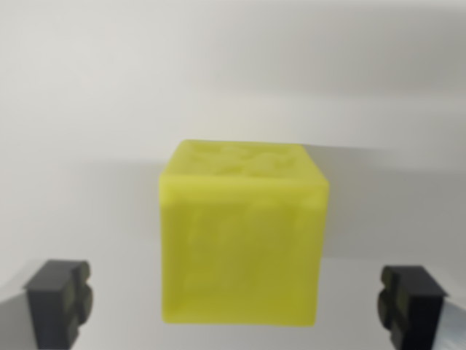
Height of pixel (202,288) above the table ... 49 mm
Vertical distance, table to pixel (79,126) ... 0 mm
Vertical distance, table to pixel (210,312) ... 51 mm
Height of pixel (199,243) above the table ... 49 mm
